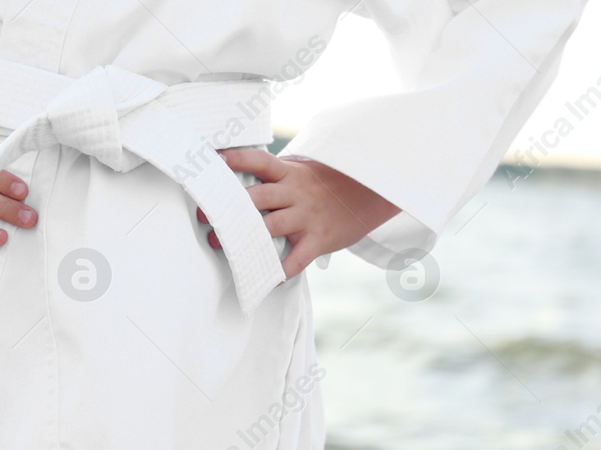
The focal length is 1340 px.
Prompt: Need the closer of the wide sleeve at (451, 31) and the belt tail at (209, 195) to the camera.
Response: the belt tail

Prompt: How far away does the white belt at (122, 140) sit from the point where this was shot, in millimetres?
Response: roughly 866 millimetres

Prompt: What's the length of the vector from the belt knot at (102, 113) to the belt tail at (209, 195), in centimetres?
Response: roughly 9.3 centimetres

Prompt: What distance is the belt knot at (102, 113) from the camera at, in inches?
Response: roughly 33.3 inches

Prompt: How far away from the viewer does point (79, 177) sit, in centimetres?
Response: roughly 89.1 centimetres

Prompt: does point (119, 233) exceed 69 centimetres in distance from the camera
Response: yes

